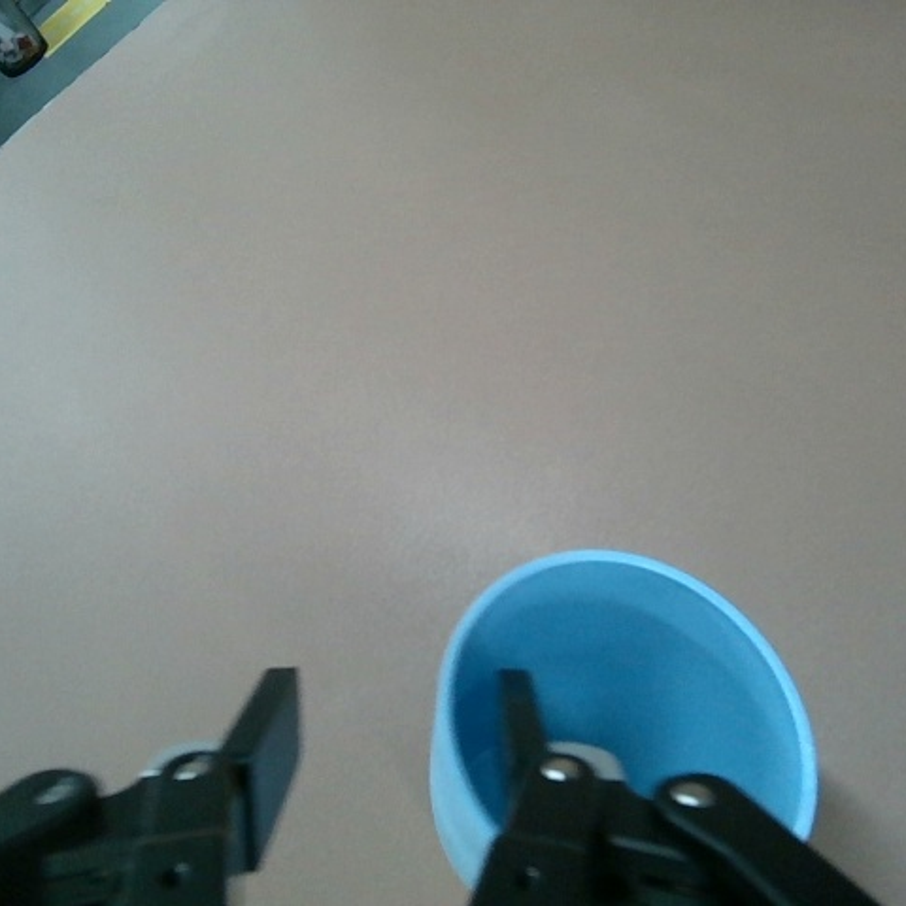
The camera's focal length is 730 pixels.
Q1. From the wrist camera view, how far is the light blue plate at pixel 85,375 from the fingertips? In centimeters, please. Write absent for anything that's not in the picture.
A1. absent

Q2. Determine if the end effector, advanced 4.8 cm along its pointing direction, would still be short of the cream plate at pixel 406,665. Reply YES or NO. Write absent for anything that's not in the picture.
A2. absent

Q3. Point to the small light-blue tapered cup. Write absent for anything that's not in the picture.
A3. 623,708

